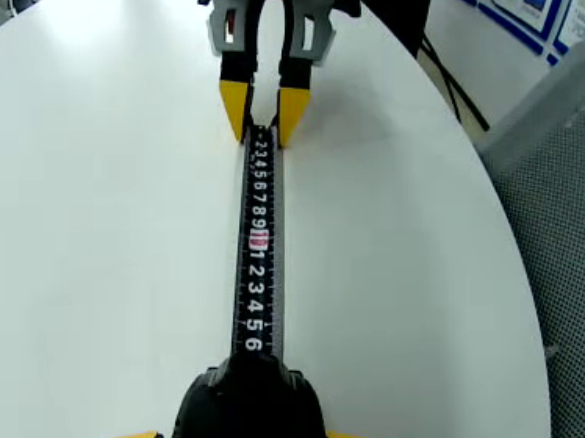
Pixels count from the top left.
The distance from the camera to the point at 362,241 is 20.1 centimetres.
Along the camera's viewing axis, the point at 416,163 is 25.9 centimetres out.
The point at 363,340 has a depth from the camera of 16.2 centimetres.
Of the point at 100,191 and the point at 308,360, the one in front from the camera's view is the point at 308,360.
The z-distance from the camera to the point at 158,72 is 31.4 centimetres.
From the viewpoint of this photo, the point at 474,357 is 16.3 centimetres away.
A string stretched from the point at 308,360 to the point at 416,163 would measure 18.5 centimetres.
